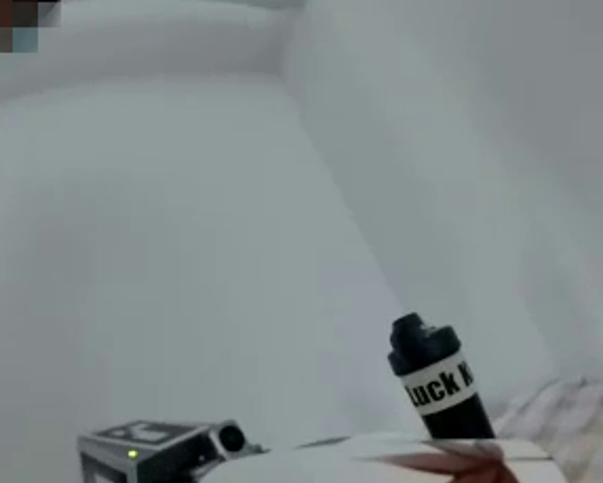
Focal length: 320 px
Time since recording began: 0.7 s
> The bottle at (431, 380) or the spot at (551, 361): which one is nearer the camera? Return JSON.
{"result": "bottle at (431, 380)"}
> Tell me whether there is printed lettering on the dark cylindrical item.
Yes, there is.
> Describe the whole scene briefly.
Plain, dim grey-white surfaces fill most of the view. Near the bottom are a black bottle with a pale lettered band, a boxy grey device with a small yellow-green light, and a white object with a reddish-brown pattern. Some pale, patterned, fabric-like material shows at the lower right.
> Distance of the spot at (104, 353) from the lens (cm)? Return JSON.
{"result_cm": 52.2}
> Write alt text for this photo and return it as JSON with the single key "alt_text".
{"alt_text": "A black bottle with a pale lettered band and a grey device with a small lit light, seen in front of plain grey-white surfaces."}
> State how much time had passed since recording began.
0.7 s
